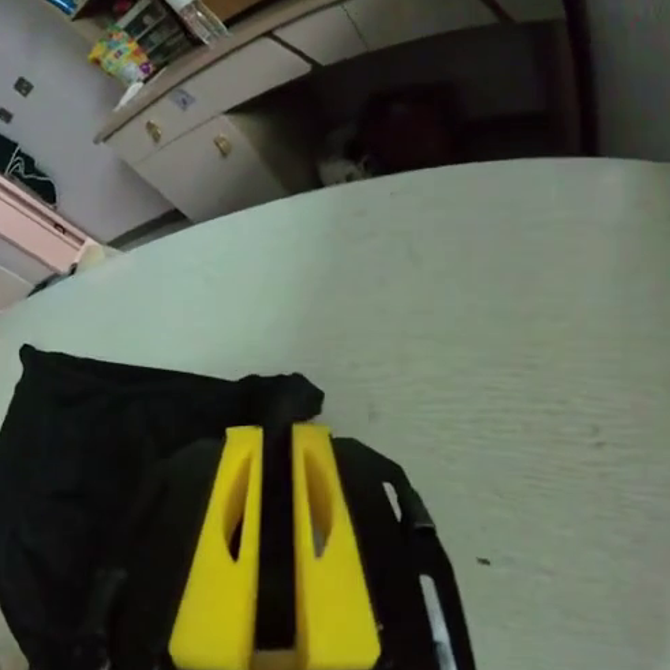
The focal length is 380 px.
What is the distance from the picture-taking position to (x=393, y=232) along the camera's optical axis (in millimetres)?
252

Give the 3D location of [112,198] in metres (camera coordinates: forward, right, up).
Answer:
(2.046, -1.295, 0.890)

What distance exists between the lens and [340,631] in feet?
0.172

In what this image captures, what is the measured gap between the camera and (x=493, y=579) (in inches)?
5.16

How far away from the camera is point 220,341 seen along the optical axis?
27.4cm

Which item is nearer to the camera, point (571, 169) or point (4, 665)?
point (571, 169)

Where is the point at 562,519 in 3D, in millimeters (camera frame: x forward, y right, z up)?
(133, 98, -70)

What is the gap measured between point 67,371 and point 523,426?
16.60 inches

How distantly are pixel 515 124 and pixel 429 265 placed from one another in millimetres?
1523

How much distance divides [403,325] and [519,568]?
135mm

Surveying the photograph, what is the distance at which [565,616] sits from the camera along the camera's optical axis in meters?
0.111

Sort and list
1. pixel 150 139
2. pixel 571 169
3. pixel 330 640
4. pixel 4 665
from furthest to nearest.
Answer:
pixel 150 139, pixel 4 665, pixel 571 169, pixel 330 640

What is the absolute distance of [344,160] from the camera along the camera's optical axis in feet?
4.428

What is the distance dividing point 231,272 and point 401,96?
141.5 centimetres

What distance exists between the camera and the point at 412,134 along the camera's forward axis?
128.8cm

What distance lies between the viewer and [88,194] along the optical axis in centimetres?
200.8

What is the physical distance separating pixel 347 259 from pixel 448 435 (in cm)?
13.5

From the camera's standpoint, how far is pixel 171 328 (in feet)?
1.020

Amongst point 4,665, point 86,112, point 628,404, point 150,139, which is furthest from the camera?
point 86,112

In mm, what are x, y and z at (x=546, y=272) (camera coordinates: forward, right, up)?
(192, 112, 38)

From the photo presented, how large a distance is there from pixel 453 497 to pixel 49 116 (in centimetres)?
232.0

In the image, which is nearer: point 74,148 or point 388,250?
point 388,250

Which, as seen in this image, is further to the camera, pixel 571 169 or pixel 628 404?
pixel 571 169
